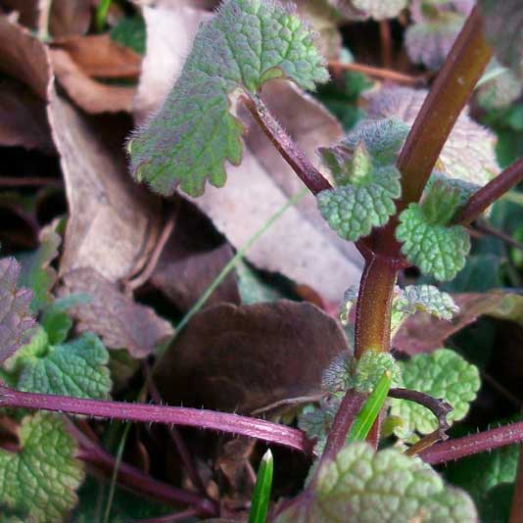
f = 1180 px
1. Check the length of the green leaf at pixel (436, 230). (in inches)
0.6 in.
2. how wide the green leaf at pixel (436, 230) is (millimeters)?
11 mm.
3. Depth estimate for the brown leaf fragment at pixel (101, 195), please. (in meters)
0.288 m.
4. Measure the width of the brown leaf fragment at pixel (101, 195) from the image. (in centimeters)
1.9 cm.
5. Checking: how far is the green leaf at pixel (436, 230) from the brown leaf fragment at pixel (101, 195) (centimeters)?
12.3 cm.
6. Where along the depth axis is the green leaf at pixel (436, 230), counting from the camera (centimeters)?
19.4 cm.
